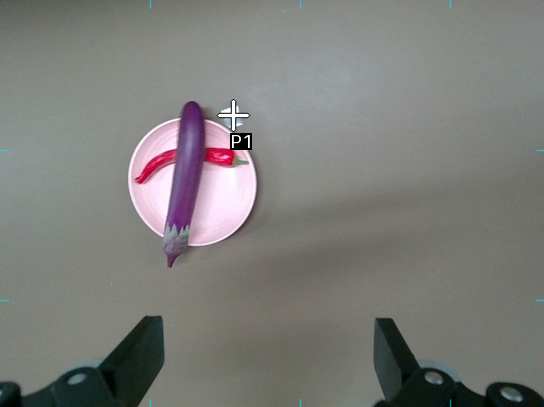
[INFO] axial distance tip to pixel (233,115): 0.40m
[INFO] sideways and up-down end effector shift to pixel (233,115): 0.08m left, 0.14m up
